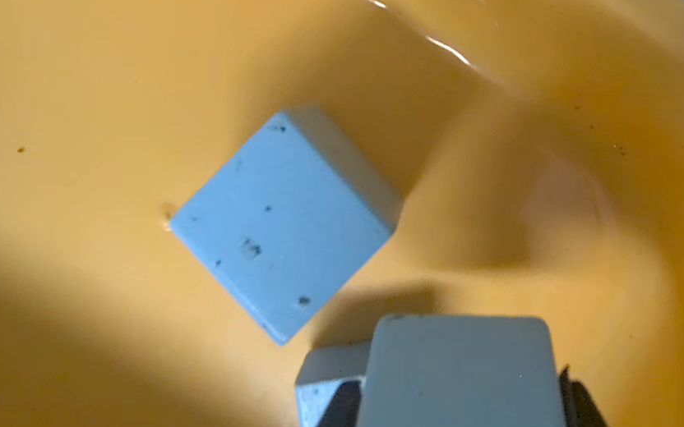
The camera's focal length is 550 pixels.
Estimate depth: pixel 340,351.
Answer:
13.6 cm.
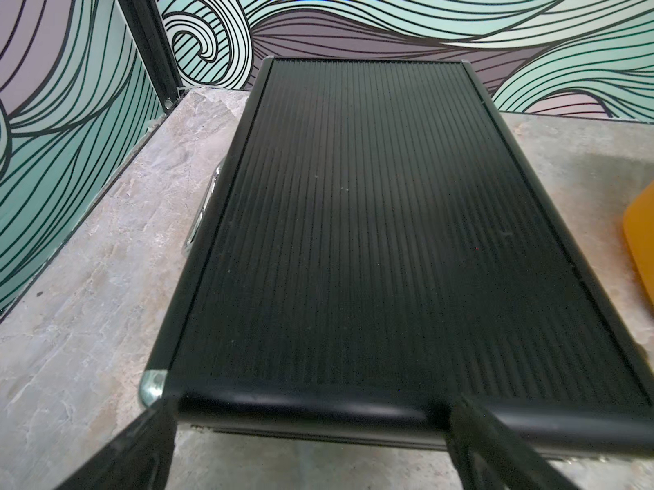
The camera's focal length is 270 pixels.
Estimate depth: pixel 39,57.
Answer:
24.0 cm.
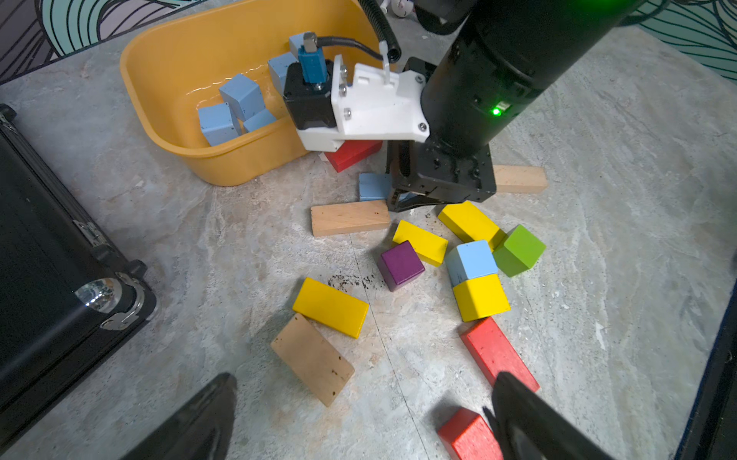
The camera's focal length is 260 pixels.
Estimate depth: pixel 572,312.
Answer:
24.7 cm.
